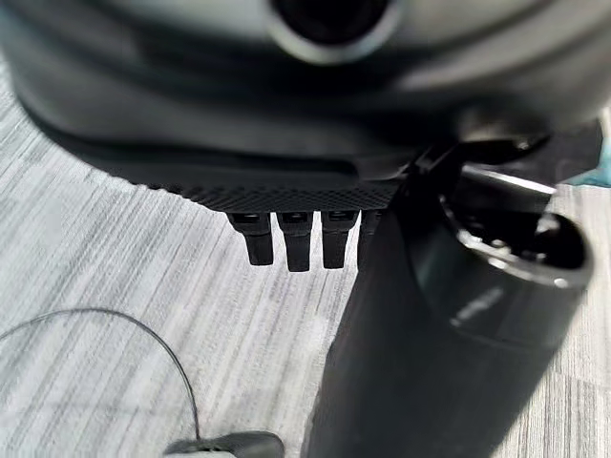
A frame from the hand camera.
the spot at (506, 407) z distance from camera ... 0.055 metres
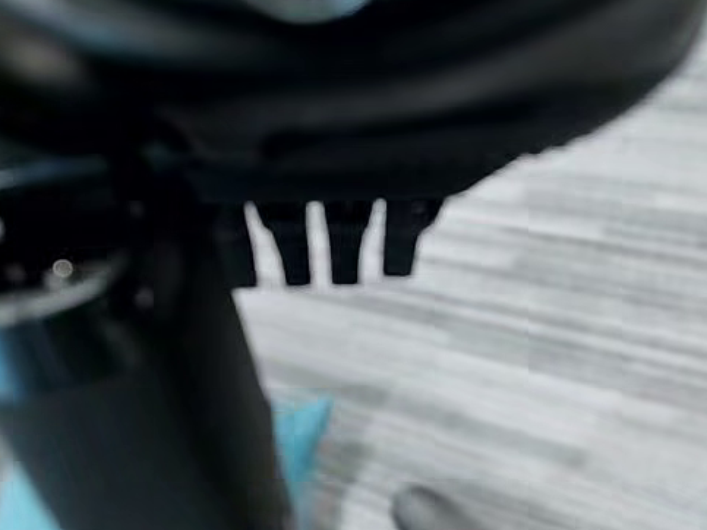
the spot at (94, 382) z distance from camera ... 0.059 metres
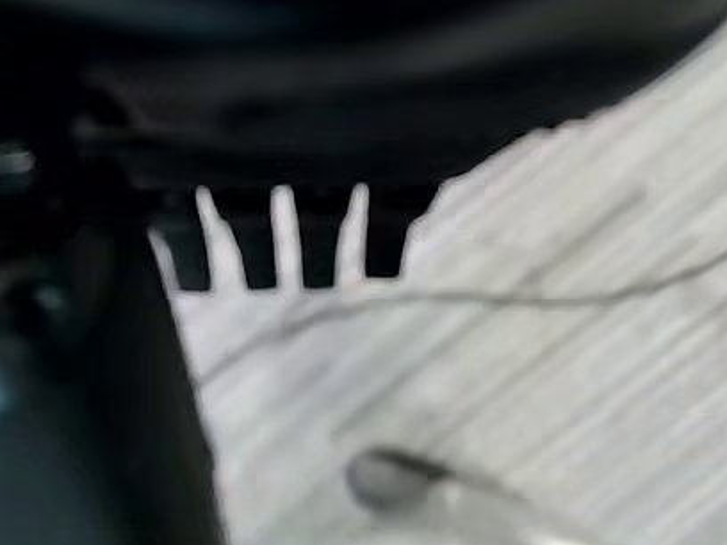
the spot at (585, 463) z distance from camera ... 0.623 metres
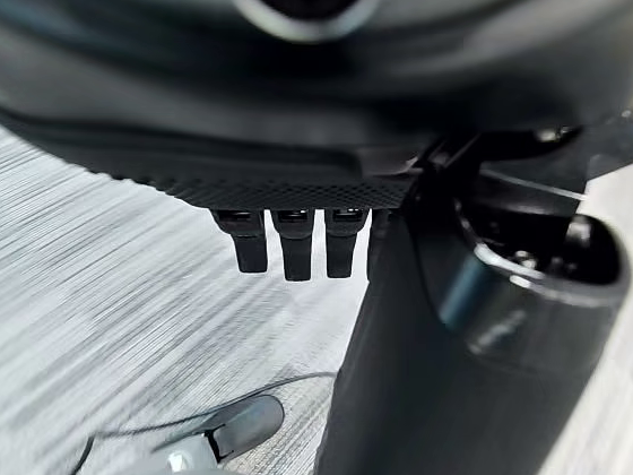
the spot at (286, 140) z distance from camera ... 0.061 metres
